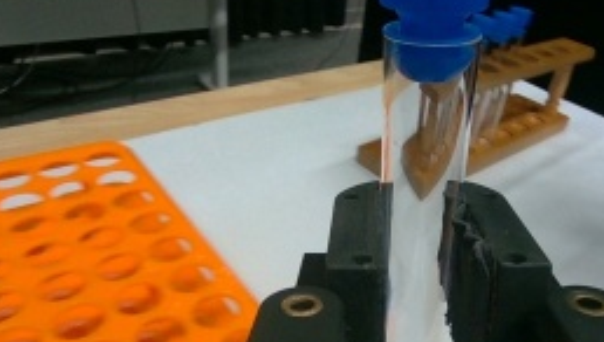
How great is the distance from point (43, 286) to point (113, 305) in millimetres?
32

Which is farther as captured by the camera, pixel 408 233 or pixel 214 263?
pixel 214 263

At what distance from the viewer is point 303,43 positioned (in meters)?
2.638

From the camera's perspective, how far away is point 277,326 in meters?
0.066

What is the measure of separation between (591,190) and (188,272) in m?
0.343

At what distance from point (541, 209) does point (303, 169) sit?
18.8 cm

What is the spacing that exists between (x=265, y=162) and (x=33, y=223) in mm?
184

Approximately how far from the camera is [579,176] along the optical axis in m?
0.423

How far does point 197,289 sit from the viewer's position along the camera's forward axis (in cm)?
22.2

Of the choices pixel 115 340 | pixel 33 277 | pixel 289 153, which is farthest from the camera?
pixel 289 153

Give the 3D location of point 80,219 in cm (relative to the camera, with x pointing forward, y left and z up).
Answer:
(25.5, 10.4, -2.3)

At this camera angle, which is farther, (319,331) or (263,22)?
(263,22)

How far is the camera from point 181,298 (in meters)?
0.213

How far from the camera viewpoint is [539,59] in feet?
1.374

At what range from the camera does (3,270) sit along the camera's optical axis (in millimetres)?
225

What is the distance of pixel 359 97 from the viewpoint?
52.7 centimetres

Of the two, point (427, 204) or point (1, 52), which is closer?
point (427, 204)

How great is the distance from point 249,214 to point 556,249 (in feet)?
0.699

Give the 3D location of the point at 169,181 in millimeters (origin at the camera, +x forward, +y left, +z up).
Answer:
(373, 91, -8)

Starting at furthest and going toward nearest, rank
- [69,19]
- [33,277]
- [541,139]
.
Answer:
[69,19]
[541,139]
[33,277]

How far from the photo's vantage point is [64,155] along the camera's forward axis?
30.1cm

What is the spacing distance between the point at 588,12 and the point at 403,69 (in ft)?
3.694

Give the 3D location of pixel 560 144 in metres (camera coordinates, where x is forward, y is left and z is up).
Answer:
(0.474, -0.254, 0.027)
